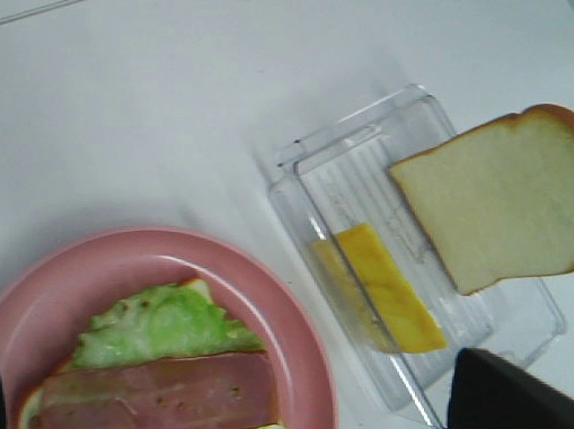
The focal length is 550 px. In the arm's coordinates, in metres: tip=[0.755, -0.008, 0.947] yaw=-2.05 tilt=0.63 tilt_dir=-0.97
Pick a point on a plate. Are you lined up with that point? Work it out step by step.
Plate: at (29, 329)
Spot straight below the gripper: (105, 364)
Gap right in the picture: about -0.037 m
Gap up in the picture: about 0.018 m
Picture right, in the arm's axes = (cos(yaw), sin(yaw)) = (cos(-2.05), sin(-2.05)) = (-0.461, -0.887)
Picture up, in the arm's axes = (-sin(yaw), cos(yaw)) = (0.887, -0.461)
Move = gap right * picture right + gap up * picture up = -0.037 * (-0.461, -0.887) + 0.018 * (0.887, -0.461) = (0.033, 0.025) m
Target = tip + move = (0.755, -0.008) + (0.033, 0.025) = (0.788, 0.017) m
Length of the move = sqrt(0.033^2 + 0.025^2) = 0.041 m
Lined up (within 0.02 m)? 0.041 >= 0.02, so no
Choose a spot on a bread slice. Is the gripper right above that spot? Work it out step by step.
Bread slice: at (497, 196)
Spot straight below the gripper: (105, 364)
Gap right in the picture: about 0.236 m
Gap up in the picture: about 0.106 m
Picture right, in the arm's axes = (cos(yaw), sin(yaw)) = (cos(-2.05), sin(-2.05)) = (-0.461, -0.887)
Picture up, in the arm's axes = (-sin(yaw), cos(yaw)) = (0.887, -0.461)
Move = gap right * picture right + gap up * picture up = 0.236 * (-0.461, -0.887) + 0.106 * (0.887, -0.461) = (-0.015, -0.258) m
Target = tip + move = (0.755, -0.008) + (-0.015, -0.258) = (0.740, -0.266) m
Length of the move = sqrt((-0.015)^2 + (-0.258)^2) = 0.258 m
Lined up (within 0.02 m)? 0.258 >= 0.02, so no
